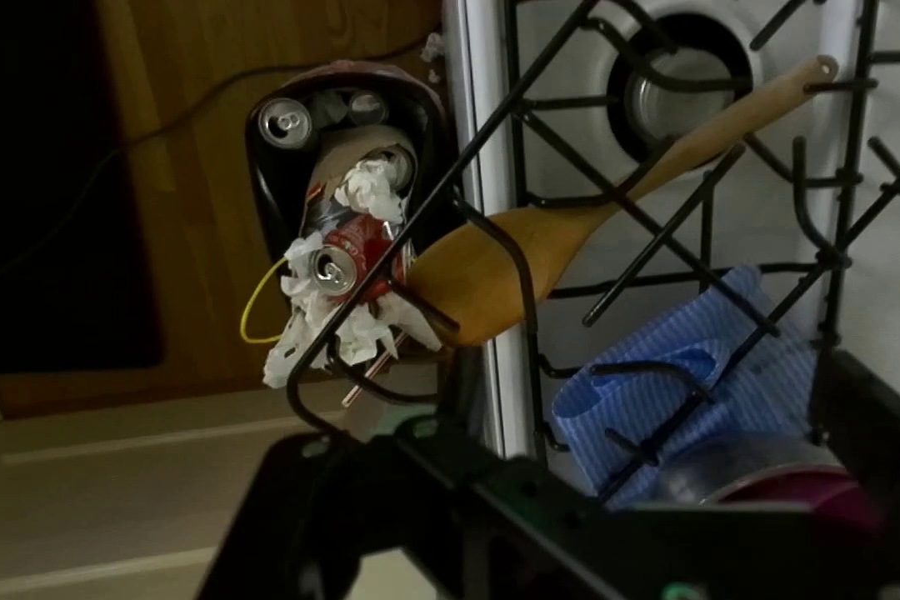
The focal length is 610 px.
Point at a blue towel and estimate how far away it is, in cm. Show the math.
Location: (693, 336)
Edges: (574, 455), (803, 336)
Span in the image = √((803 − 574)² + (455 − 336)²) = 258 px
True span ≈ 17.8 cm
Depth = focal length × true span ÷ span in the image = 610 × 17.8 ÷ 258 = 42.1 cm
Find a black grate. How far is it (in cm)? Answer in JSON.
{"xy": [515, 107], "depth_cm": 34.7}
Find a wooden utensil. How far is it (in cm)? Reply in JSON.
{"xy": [463, 273], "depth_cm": 38.3}
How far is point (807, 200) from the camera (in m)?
0.427
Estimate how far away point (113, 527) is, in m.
1.103
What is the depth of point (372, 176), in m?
0.631
